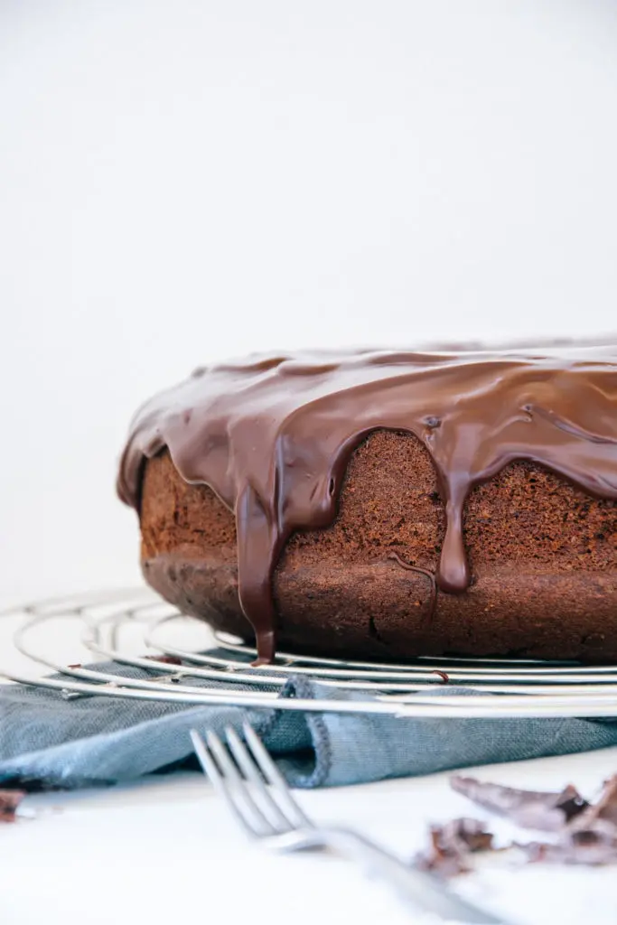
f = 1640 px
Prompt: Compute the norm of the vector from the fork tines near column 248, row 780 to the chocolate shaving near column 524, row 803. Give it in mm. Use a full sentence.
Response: From the fork tines near column 248, row 780 to the chocolate shaving near column 524, row 803 it is 72mm.

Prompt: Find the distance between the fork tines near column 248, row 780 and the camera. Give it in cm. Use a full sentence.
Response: The estimated depth of the fork tines near column 248, row 780 from the camera is 42.2cm.

